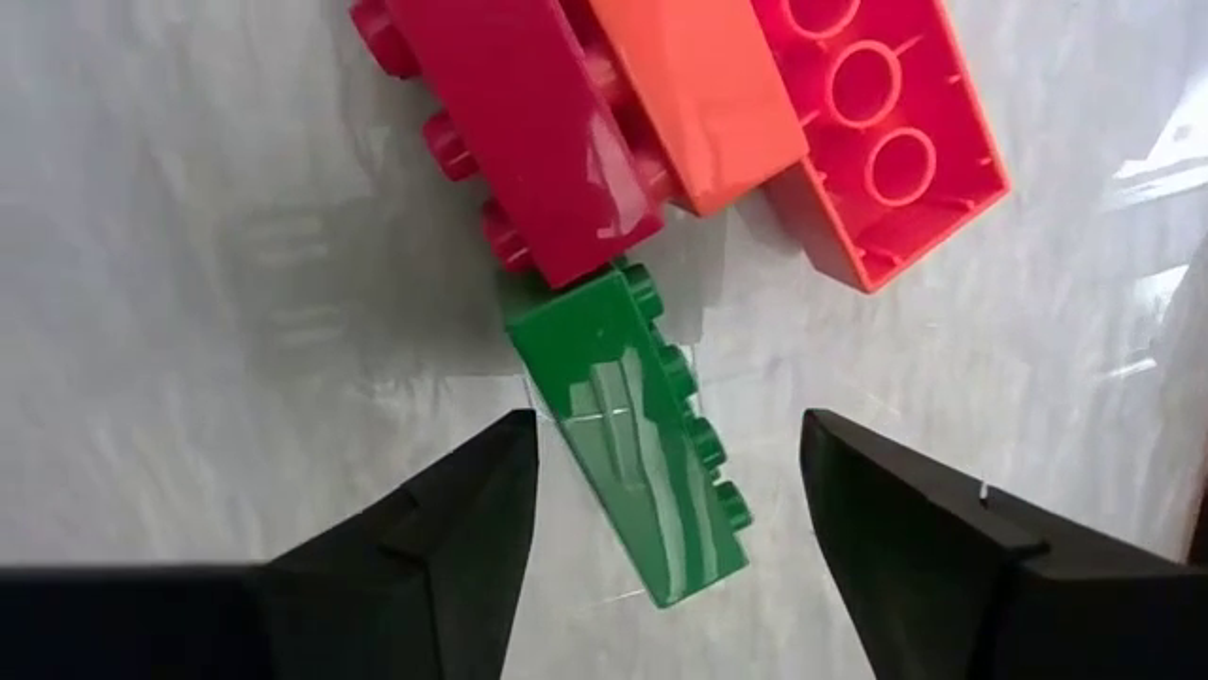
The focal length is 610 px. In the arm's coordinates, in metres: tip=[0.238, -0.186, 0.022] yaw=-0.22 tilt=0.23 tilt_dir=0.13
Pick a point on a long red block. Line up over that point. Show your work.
Long red block: at (525, 129)
Where the gripper would land: (664, 444)
Gap right in the image ~ -0.023 m
Gap up in the image ~ 0.052 m
Image right, in the arm's axes = (cos(yaw), sin(yaw)) = (cos(-0.22), sin(-0.22)) = (0.976, -0.218)
Image up, in the arm's axes = (-sin(yaw), cos(yaw)) = (0.218, 0.976)
Move = gap right * image right + gap up * image up = -0.023 * (0.976, -0.218) + 0.052 * (0.218, 0.976) = (-0.011, 0.056) m
Goal = tip + move = (0.238, -0.186) + (-0.011, 0.056) = (0.227, -0.130) m
Distance to move = sqrt((-0.011)**2 + 0.056**2) = 0.057 m
Lined up already (within 0.02 m)? 0.057 >= 0.02, so no
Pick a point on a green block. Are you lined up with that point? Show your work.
Green block: at (614, 380)
Where the gripper would land: (664, 444)
Gap right in the image ~ -0.011 m
Gap up in the image ~ 0.015 m
Image right, in the arm's axes = (cos(yaw), sin(yaw)) = (cos(-0.22), sin(-0.22)) = (0.976, -0.218)
Image up, in the arm's axes = (-sin(yaw), cos(yaw)) = (0.218, 0.976)
Move = gap right * image right + gap up * image up = -0.011 * (0.976, -0.218) + 0.015 * (0.218, 0.976) = (-0.007, 0.017) m
Goal = tip + move = (0.238, -0.186) + (-0.007, 0.017) = (0.231, -0.169) m
Distance to move = sqrt((-0.007)**2 + 0.017**2) = 0.018 m
Lined up (within 0.02 m)? 0.018 < 0.02, so yes
